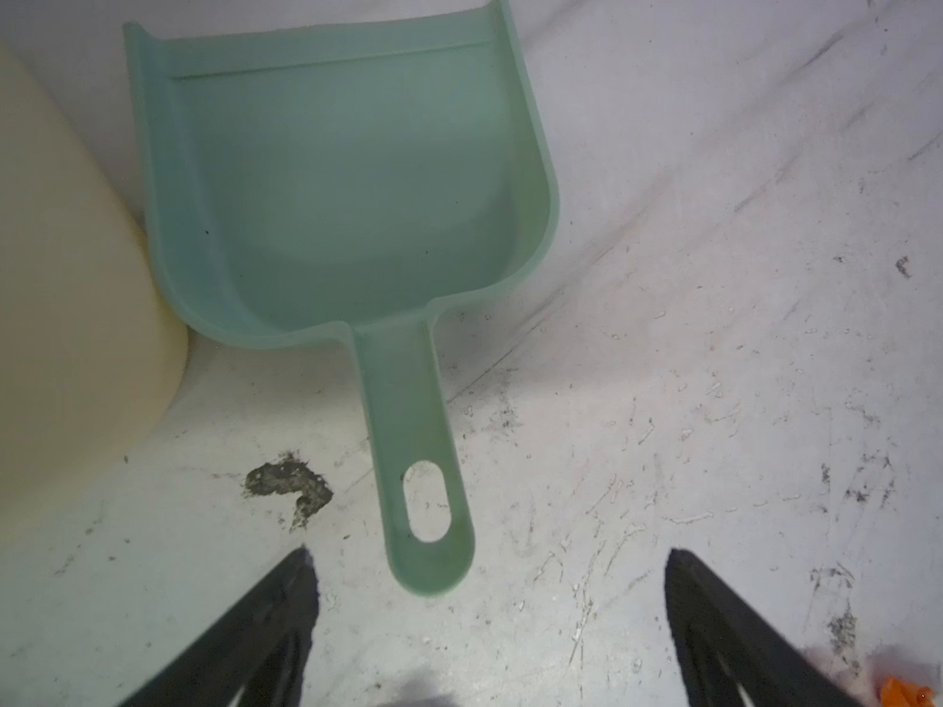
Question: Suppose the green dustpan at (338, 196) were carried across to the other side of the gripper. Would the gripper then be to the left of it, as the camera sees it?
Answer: Yes

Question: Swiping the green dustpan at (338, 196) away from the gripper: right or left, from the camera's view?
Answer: Left

